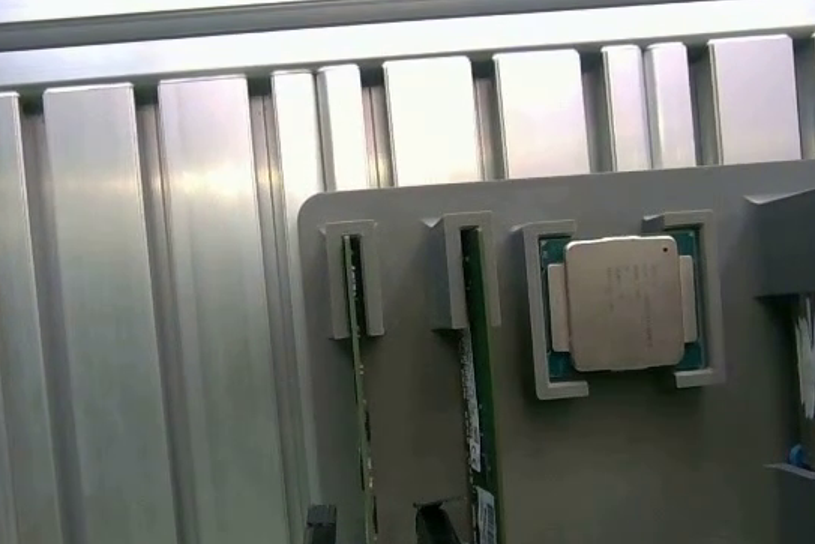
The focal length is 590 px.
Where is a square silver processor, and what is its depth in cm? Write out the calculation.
Pixel: (625, 298)
Edges: (620, 238), (629, 369)
Apparent size = sqrt((629 - 620)^2 + (369 - 238)^2) = 131 px
Real size ≈ 4.2 cm
Distance = focal length * real size / apparent size = 590 * 4.2 / 131 = 18.9 cm
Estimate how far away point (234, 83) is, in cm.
20.8
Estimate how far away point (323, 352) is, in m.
0.20
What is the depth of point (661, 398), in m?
0.20
